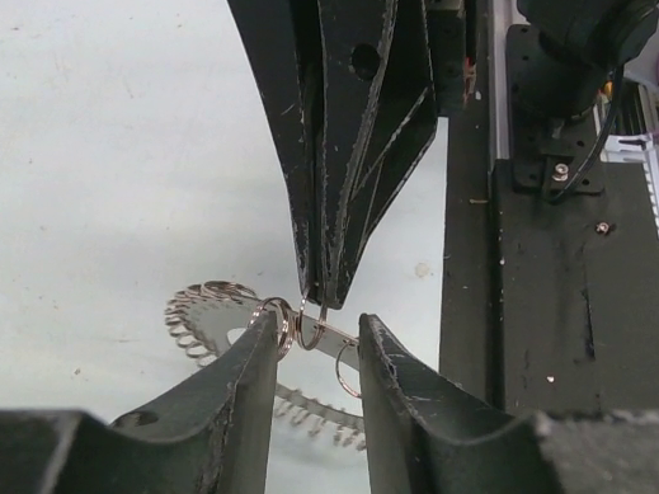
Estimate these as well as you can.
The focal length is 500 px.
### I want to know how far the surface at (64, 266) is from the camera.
386 millimeters

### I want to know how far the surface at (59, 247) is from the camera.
395 millimeters

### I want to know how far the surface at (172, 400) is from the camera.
84 millimeters

